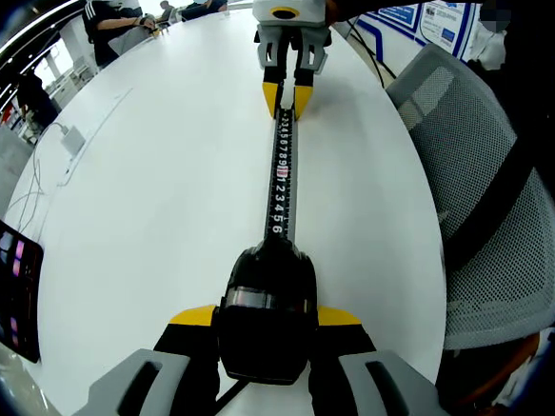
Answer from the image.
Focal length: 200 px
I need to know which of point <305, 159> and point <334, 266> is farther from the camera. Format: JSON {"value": "point <305, 159>"}
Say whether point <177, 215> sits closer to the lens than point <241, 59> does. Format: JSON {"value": true}
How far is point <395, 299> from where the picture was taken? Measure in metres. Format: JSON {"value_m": 0.16}
